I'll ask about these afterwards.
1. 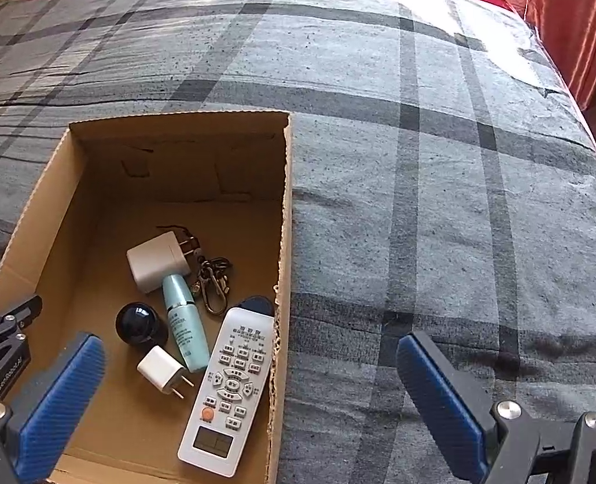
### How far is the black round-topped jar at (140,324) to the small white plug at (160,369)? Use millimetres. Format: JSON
{"estimate_mm": 40}

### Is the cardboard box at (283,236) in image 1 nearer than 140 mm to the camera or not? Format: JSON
{"estimate": false}

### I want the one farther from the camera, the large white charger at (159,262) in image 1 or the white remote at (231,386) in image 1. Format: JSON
{"estimate": "large white charger"}

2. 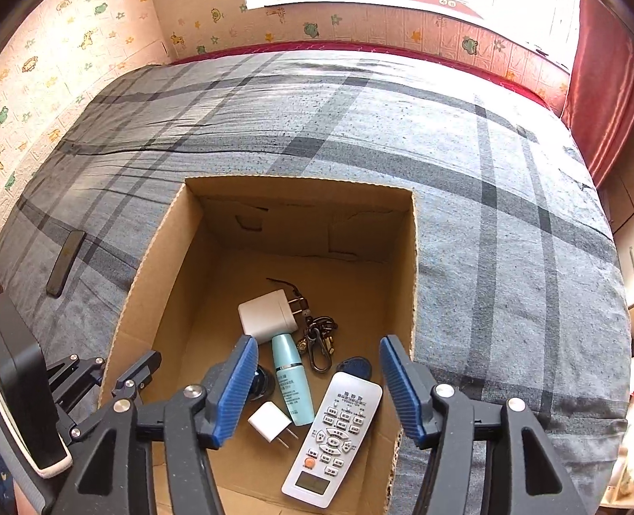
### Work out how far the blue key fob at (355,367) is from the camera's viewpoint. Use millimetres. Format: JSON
{"estimate_mm": 227}

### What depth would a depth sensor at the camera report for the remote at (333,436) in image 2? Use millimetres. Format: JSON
{"estimate_mm": 183}

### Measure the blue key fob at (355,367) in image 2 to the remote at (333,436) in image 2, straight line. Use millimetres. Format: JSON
{"estimate_mm": 69}

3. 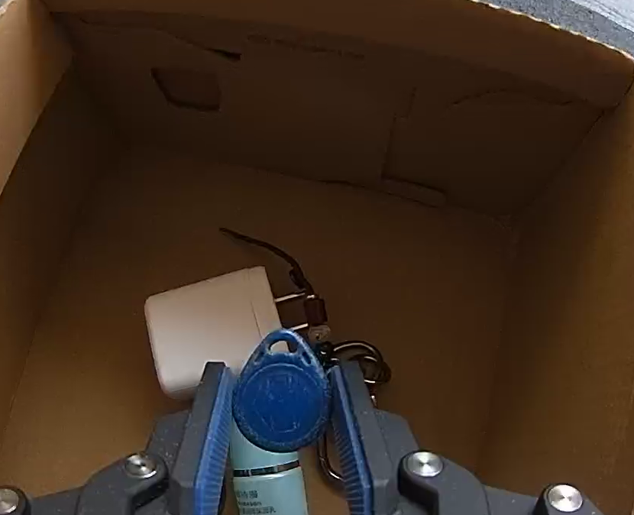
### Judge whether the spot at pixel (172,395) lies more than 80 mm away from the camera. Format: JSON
{"estimate": true}

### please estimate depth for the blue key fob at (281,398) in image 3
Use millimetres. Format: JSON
{"estimate_mm": 116}

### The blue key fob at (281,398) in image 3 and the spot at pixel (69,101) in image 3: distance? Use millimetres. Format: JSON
{"estimate_mm": 150}

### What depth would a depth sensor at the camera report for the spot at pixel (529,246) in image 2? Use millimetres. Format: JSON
{"estimate_mm": 277}

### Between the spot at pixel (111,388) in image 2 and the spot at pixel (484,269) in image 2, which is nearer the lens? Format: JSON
{"estimate": "spot at pixel (111,388) in image 2"}

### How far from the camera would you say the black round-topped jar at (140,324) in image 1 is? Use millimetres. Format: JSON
{"estimate_mm": 257}

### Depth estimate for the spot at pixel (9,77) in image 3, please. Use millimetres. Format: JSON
{"estimate_mm": 131}

